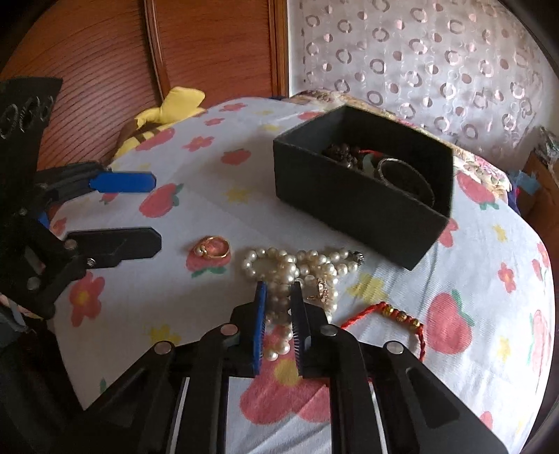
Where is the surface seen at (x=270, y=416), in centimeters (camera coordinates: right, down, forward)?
(-0.4, 9.7, 8.6)

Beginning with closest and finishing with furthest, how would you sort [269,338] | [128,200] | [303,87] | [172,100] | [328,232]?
[269,338]
[328,232]
[128,200]
[172,100]
[303,87]

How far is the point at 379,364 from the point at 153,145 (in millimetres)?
380

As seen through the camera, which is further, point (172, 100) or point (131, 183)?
point (172, 100)

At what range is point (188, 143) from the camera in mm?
270

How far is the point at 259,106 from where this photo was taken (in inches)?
13.82

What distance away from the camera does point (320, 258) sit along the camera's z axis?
0.135m

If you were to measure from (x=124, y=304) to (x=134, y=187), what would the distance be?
9.4cm

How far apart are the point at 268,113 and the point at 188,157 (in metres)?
0.164

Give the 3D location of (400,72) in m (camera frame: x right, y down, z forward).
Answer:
(1.008, -1.348, 1.178)

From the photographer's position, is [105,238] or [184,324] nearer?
[105,238]

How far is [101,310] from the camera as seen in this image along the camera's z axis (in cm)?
12.1

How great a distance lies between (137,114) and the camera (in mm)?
592

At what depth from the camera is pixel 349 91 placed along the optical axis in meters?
1.598

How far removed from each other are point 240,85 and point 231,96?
87 mm

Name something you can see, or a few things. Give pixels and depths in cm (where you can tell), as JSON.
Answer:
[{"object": "open black box", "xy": [353, 206], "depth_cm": 13.3}, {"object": "gold ring", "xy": [213, 247]}, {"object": "quilted bedspread", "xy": [210, 196], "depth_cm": 19.3}, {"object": "red cord bracelet", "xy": [391, 313]}]

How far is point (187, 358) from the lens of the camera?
0.065 m

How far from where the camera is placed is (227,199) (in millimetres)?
188
